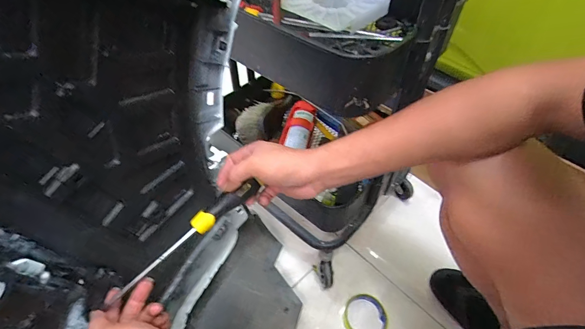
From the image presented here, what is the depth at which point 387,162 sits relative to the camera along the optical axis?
1.167ft

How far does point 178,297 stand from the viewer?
0.532 m

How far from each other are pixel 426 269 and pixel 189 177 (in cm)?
56.8

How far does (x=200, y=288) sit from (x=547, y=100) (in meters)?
0.556

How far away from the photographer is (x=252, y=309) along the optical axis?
0.600m

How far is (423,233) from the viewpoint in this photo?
0.793 metres

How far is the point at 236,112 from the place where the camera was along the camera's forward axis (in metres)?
0.794

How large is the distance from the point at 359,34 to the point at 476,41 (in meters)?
0.475

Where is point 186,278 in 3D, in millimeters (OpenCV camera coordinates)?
(-180, 194, 541)

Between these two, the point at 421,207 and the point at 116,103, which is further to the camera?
the point at 421,207

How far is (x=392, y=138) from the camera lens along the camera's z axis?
35.0cm

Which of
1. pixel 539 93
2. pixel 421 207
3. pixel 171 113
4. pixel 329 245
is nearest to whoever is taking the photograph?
pixel 539 93

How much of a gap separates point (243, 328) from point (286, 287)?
0.105 meters

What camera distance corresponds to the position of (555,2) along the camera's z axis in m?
0.831

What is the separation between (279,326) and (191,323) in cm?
16.1

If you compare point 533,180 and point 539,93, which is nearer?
point 539,93

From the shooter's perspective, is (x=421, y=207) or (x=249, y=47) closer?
(x=249, y=47)

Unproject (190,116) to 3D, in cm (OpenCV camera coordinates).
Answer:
(-13.7, -6.6, 43.1)

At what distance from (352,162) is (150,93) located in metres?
0.251

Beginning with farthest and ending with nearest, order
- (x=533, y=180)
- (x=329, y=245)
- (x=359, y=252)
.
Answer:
(x=359, y=252), (x=329, y=245), (x=533, y=180)

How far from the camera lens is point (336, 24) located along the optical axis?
20.53 inches

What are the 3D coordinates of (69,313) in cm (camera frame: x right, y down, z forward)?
(-24.9, 16.7, 35.6)

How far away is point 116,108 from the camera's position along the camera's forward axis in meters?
0.348
